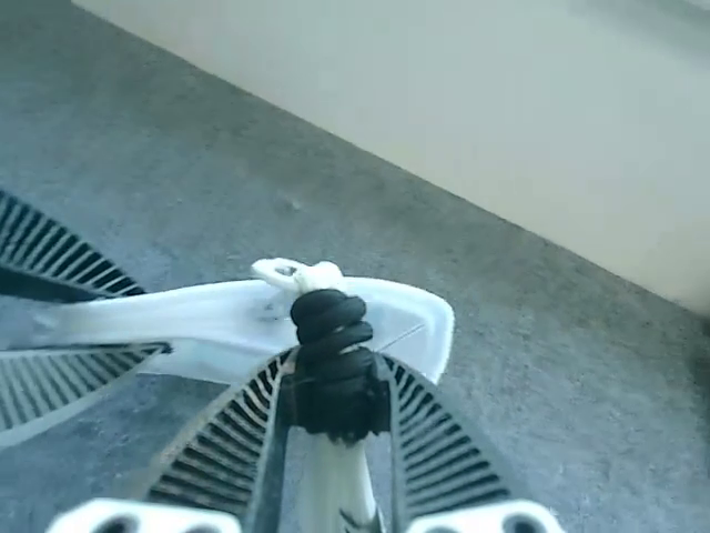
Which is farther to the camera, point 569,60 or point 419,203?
point 419,203

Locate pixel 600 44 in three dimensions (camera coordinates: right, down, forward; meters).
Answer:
(0.185, -0.177, 0.400)

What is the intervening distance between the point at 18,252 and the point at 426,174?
436 millimetres

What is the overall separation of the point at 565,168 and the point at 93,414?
0.427 metres

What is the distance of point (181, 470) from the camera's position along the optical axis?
81 mm

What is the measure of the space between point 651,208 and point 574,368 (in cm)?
17.4

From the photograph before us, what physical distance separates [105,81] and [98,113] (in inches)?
2.08

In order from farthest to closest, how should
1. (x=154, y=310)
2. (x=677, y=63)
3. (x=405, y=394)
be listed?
(x=677, y=63), (x=154, y=310), (x=405, y=394)

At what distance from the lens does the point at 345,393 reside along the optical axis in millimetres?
108

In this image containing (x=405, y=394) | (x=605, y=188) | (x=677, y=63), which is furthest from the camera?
(x=605, y=188)

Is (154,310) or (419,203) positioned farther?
(419,203)

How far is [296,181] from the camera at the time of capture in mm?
467

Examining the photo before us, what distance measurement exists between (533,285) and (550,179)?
10.5 centimetres

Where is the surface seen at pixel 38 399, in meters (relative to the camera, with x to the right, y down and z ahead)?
(-0.078, 0.031, 0.118)

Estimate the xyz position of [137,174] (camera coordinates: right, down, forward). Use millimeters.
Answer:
(-191, -76, 414)

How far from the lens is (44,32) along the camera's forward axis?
50.1cm

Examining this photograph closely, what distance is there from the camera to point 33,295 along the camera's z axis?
12.7 centimetres

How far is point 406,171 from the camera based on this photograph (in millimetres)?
527

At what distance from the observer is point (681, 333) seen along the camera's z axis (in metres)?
0.494

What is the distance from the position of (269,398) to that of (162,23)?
0.542 meters

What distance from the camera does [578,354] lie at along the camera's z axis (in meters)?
0.431

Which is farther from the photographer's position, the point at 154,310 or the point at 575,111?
the point at 575,111

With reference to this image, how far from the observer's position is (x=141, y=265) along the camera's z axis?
1.175 feet
